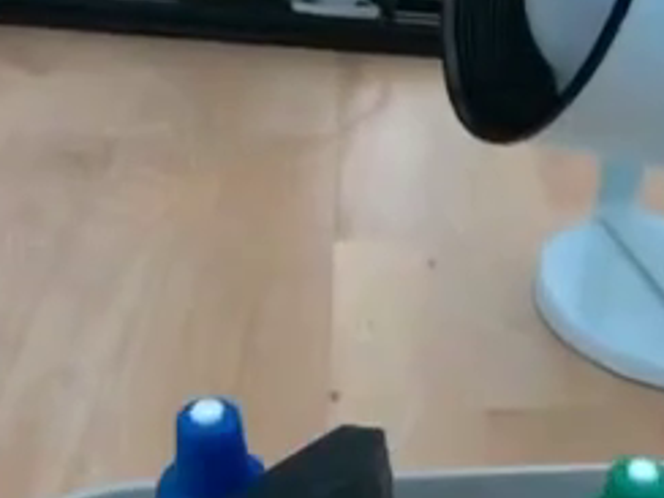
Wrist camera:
Measured from the camera, the spot at x=613, y=423 is 26.9 centimetres away.
As the crow flies, the spot at x=317, y=34 to the spot at x=229, y=151 is 14.1 centimetres.
Comparing the spot at x=317, y=34 and the spot at x=578, y=129, the smaller distance from the camera belongs to the spot at x=578, y=129.
The spot at x=502, y=434 has a depth from the camera of 26.5 centimetres.
Between the spot at x=47, y=387 and the spot at x=229, y=151, the lens is nearest to the spot at x=47, y=387.
The distance between the lens and the spot at x=151, y=281 is 33.3 centimetres.
The estimated distance from the spot at x=502, y=434 to the spot at x=151, y=281 is 14.0 centimetres.
